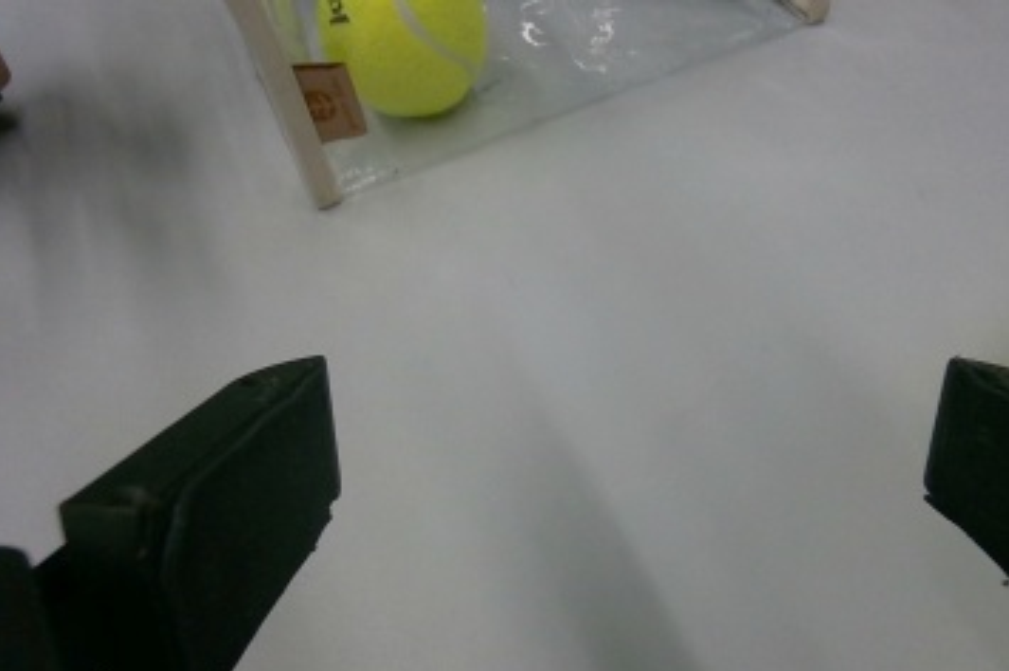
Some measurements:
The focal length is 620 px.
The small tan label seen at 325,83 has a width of 1.7 cm.
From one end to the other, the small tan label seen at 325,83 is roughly 2.9 cm.
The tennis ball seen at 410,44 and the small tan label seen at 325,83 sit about 3.8 cm from each other.
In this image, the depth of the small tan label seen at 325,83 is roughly 21.1 cm.
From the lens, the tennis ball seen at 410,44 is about 23.1 cm away.
